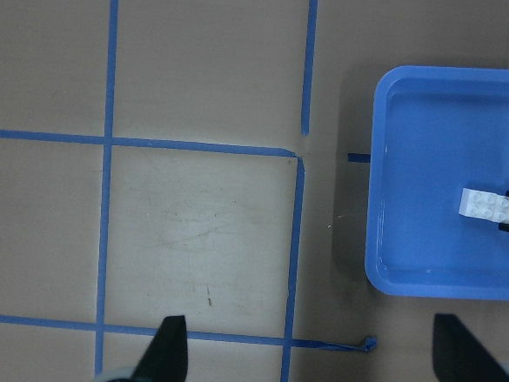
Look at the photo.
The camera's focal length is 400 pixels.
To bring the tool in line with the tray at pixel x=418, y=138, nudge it right.
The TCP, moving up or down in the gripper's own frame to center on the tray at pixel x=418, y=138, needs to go 6.6 cm up.
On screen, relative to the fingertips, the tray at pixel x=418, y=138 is higher.
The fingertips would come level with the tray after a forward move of 33.5 cm.
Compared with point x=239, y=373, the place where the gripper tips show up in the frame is higher.
